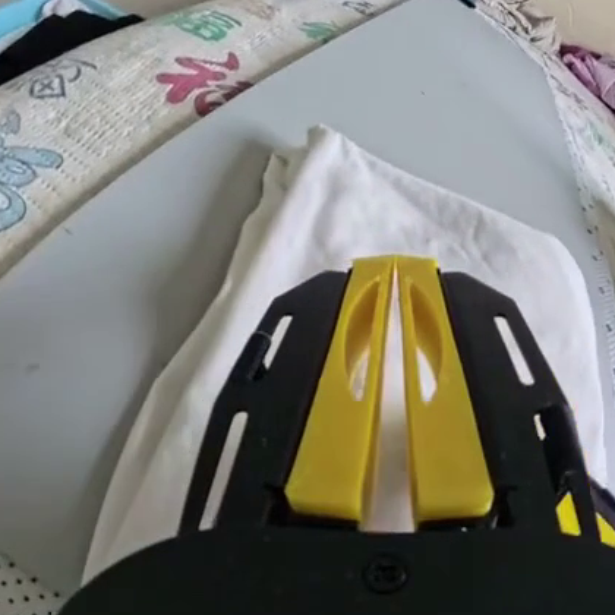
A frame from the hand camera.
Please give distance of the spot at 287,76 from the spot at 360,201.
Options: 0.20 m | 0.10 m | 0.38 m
0.20 m
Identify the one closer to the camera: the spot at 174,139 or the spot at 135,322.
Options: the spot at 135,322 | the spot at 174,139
the spot at 135,322
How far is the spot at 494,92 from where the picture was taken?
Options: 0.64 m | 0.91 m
0.64 m
